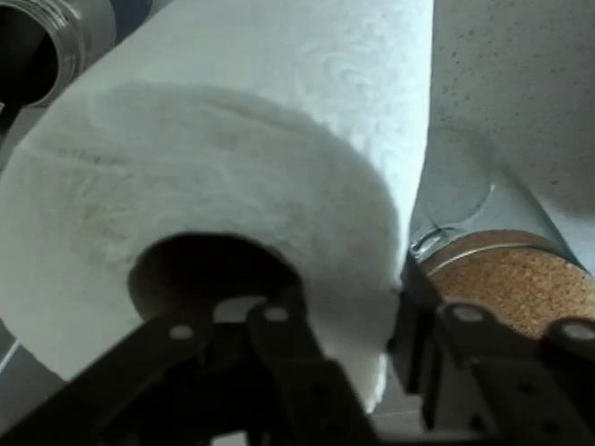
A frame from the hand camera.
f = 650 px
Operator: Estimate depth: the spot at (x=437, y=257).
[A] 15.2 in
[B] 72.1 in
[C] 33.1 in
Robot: [A] 15.2 in
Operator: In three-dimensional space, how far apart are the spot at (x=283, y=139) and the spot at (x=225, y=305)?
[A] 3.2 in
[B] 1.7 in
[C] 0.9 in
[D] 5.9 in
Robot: [B] 1.7 in
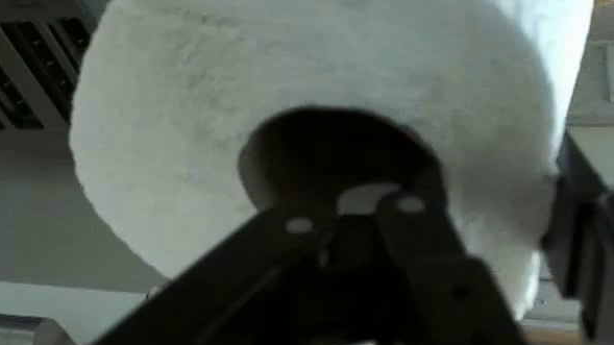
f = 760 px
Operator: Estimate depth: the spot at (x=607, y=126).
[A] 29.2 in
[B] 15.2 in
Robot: [A] 29.2 in
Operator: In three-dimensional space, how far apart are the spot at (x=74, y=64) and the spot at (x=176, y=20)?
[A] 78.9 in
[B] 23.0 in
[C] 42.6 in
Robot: [B] 23.0 in
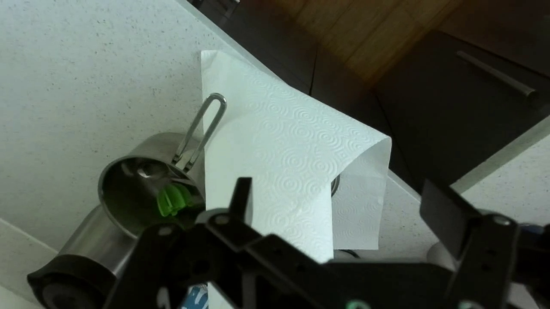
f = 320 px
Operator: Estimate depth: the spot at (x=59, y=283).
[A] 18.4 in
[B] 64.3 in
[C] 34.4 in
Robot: [A] 18.4 in
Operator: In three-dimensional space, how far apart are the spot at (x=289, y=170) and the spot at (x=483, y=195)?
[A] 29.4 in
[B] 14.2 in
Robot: [B] 14.2 in
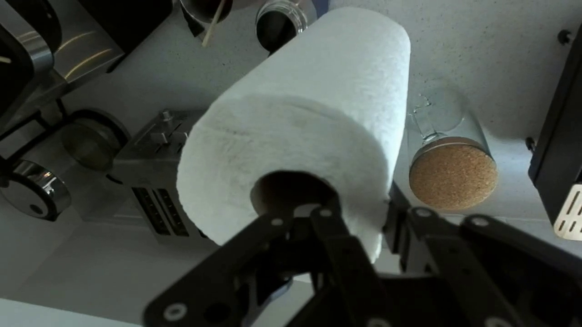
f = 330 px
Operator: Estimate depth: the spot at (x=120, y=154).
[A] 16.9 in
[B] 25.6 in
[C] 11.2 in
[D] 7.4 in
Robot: [B] 25.6 in
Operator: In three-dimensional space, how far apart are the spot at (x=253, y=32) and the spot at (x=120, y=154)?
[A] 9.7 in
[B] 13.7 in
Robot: [B] 13.7 in
